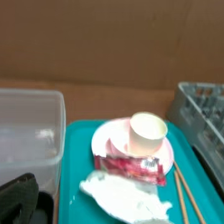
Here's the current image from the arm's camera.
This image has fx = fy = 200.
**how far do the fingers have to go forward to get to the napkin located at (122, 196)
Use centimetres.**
17.5 centimetres

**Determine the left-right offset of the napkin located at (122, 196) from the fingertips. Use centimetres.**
left: 2.1 centimetres

